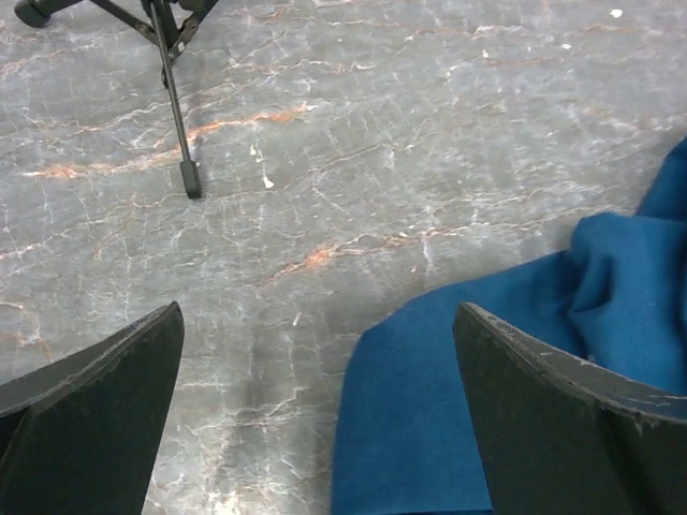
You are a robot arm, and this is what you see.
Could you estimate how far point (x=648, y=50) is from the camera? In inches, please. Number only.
13.1

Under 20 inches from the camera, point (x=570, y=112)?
Yep

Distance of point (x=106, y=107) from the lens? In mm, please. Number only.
289

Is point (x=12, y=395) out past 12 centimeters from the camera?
Nope

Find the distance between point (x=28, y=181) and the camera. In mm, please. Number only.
266

